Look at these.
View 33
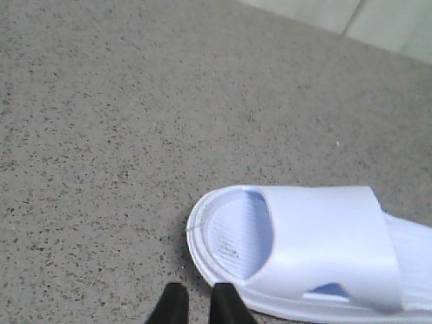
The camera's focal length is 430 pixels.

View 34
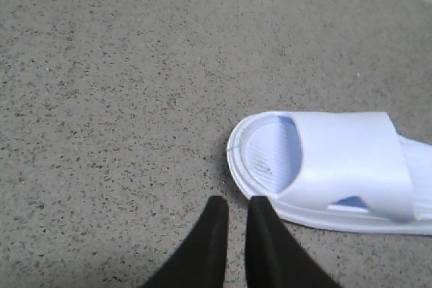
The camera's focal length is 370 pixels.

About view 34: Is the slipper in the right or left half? right
